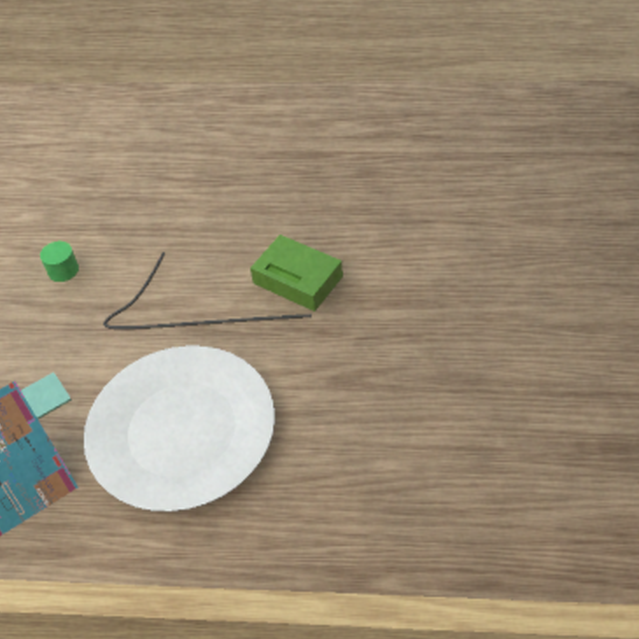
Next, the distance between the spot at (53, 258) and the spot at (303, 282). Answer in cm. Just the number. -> 32
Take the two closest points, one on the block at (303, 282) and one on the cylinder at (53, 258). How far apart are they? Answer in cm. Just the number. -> 23
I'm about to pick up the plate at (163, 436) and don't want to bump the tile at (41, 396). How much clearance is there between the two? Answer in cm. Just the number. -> 4
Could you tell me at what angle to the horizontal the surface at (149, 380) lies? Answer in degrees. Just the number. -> 17
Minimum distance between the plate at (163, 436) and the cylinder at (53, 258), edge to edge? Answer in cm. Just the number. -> 18
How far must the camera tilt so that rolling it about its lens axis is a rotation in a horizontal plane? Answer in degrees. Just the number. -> 38
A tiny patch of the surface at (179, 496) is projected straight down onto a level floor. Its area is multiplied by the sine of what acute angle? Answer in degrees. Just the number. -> 76
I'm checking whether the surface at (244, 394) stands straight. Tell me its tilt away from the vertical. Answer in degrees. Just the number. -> 74
